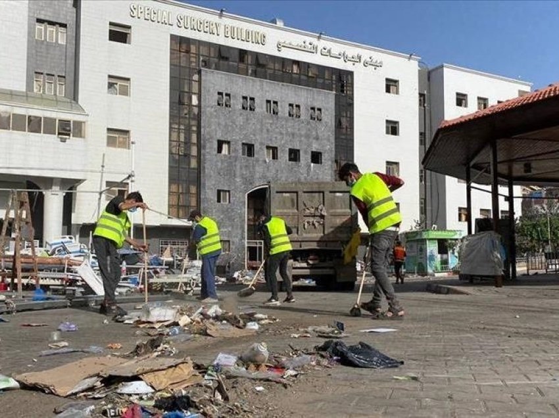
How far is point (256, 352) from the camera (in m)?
4.652
